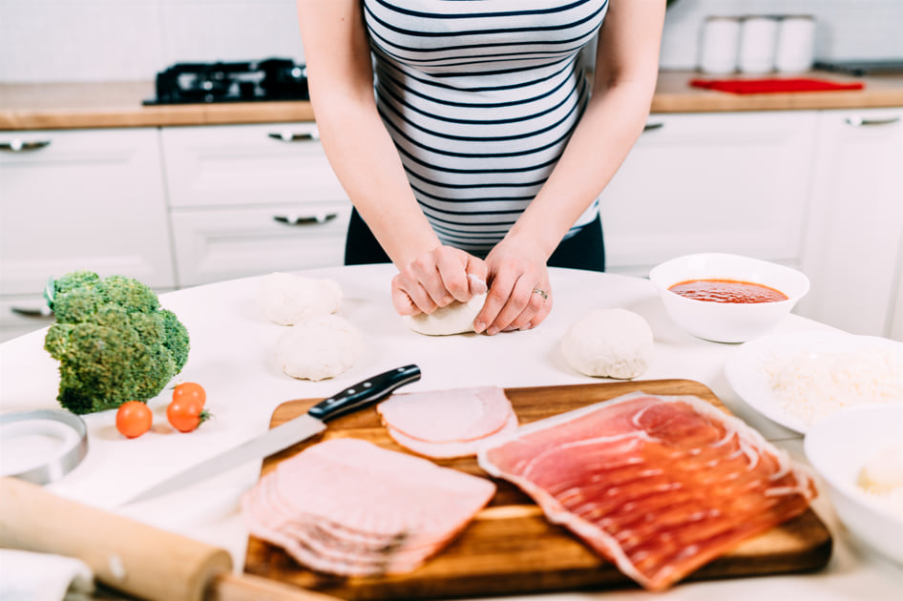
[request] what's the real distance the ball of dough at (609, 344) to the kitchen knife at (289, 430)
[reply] 31.6 centimeters
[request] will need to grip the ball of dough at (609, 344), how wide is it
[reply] 8.8 centimeters
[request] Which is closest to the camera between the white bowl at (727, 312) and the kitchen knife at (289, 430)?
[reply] the kitchen knife
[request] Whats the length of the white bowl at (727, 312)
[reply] 14.9 centimeters
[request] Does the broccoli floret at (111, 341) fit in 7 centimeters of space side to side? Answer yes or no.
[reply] no
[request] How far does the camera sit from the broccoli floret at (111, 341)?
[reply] 90.8 centimeters
